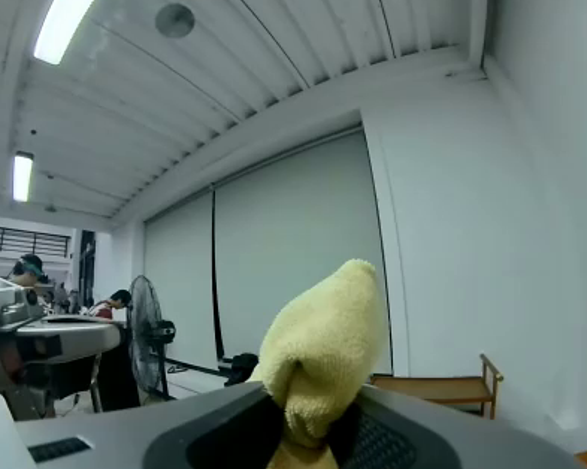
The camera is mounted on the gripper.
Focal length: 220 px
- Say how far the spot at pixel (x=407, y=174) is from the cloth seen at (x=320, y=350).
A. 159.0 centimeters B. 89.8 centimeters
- A.
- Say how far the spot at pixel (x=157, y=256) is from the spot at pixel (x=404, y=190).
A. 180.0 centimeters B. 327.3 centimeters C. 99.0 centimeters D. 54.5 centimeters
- B.
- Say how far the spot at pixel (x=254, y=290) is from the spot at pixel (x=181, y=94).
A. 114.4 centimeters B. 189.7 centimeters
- B.
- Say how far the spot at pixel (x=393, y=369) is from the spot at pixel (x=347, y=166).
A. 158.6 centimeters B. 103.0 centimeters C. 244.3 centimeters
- A.
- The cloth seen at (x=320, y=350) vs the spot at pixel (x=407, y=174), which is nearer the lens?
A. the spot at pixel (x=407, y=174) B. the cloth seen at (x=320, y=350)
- B.
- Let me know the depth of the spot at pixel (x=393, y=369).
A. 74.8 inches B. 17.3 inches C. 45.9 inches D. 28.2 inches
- C.
